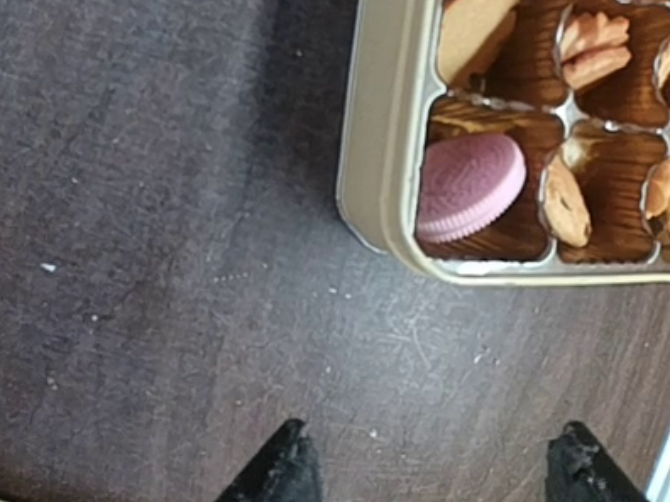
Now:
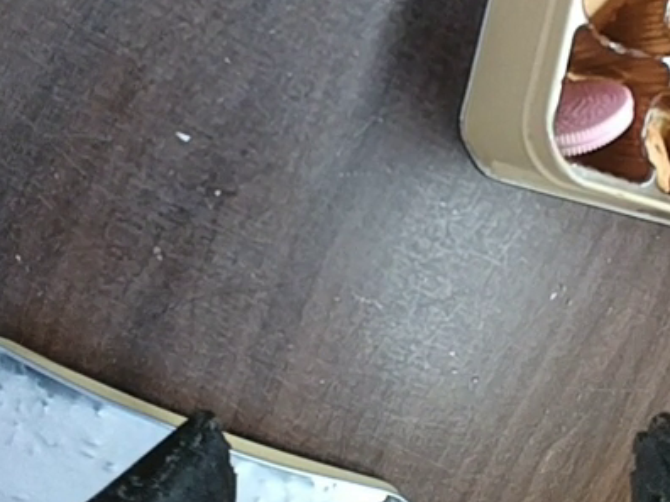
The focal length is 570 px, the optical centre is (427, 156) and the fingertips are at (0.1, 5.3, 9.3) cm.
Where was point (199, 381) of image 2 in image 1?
[123, 495]
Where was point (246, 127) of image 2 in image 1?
[108, 247]
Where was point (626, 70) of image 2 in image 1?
[513, 124]
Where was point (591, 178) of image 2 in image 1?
[471, 274]
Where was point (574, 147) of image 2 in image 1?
[453, 233]
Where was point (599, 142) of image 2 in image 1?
[482, 223]
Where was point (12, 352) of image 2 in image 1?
out of view
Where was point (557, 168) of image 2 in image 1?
[427, 271]
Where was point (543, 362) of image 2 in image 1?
[477, 425]
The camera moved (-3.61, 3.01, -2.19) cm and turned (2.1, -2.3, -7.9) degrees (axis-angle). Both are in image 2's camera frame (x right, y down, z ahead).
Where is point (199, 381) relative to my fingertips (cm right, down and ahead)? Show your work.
In image 1: (123, 495)
Lens distortion: too large to triangulate
Depth by eye ≈ 17.7 cm
Right of the camera ≈ -7.9 cm
Down from the camera ≈ 7.8 cm
Offset = (right, down, depth) - fingertips = (-7.9, 7.8, 17.7) - (0.1, 5.3, 9.3) = (-8.0, 2.5, 8.4) cm
Between the fingers? no
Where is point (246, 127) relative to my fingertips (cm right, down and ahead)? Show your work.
In image 1: (108, 247)
Lens distortion: too large to triangulate
Depth by eye ≈ 18.0 cm
Right of the camera ≈ -5.9 cm
Down from the camera ≈ -0.9 cm
Offset = (right, down, depth) - fingertips = (-5.9, -0.9, 18.0) - (0.1, 5.3, 9.3) = (-6.0, -6.2, 8.7) cm
Between the fingers? no
